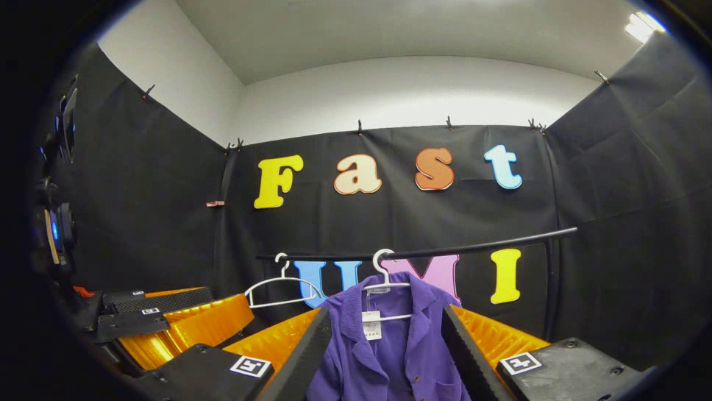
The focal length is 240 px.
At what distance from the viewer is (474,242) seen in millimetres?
955

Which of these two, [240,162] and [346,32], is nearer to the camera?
[240,162]

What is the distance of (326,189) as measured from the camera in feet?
3.76

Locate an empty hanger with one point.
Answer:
(282,291)

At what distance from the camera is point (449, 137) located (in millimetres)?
1177

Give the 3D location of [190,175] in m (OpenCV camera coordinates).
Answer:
(-0.908, -0.151, 1.044)

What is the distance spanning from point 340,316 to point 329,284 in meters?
0.54

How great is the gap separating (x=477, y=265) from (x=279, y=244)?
92.2 centimetres

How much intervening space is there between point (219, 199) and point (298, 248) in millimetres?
592

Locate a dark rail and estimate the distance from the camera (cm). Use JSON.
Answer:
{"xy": [486, 246], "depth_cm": 39.0}

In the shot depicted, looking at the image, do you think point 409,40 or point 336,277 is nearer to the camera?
point 336,277

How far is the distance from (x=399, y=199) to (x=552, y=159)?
100.2 centimetres

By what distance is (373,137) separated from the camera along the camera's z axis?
123.4cm

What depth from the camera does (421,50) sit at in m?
1.92

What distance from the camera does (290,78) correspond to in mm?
2121

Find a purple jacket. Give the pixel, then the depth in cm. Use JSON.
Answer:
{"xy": [389, 363], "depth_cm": 43.9}

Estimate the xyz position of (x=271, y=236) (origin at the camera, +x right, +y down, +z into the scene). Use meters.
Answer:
(-0.422, 0.198, 1.095)

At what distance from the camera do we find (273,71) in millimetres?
2118

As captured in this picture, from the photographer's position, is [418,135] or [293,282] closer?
[293,282]

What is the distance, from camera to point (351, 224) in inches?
42.07
